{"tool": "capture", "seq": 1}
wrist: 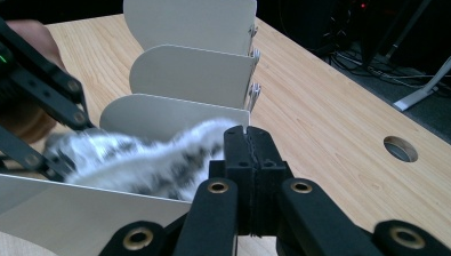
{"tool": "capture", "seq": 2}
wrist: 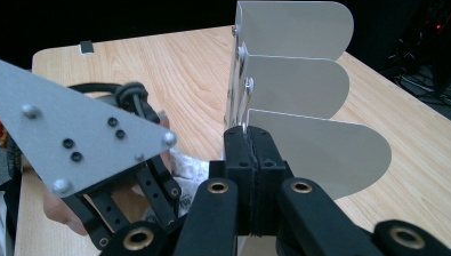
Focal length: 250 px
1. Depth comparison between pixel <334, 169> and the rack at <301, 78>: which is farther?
the rack at <301, 78>
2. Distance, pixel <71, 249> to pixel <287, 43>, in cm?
26.9 cm
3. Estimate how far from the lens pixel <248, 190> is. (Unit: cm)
7.7 cm
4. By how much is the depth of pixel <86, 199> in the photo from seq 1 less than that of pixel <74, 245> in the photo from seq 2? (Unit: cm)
13.2 cm
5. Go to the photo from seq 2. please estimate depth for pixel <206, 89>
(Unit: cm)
41.0 cm
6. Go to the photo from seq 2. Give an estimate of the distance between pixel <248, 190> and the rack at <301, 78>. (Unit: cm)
12.3 cm
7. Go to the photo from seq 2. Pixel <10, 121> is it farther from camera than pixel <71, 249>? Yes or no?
no
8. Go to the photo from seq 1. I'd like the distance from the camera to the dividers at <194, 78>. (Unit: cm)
21.2 cm
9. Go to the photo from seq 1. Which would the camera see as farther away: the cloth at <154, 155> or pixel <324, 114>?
pixel <324, 114>
